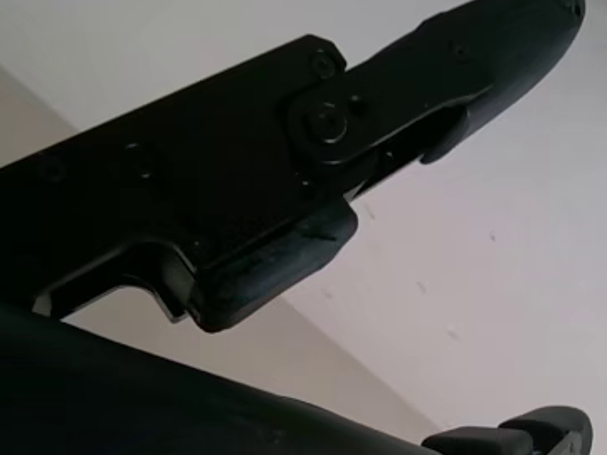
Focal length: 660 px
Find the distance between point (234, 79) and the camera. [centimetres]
9.1 cm.

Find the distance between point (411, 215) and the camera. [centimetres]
39.1 cm.

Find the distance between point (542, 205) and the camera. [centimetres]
30.7 cm.

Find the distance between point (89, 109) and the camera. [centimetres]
63.2 cm.

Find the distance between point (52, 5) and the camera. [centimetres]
52.6 cm.

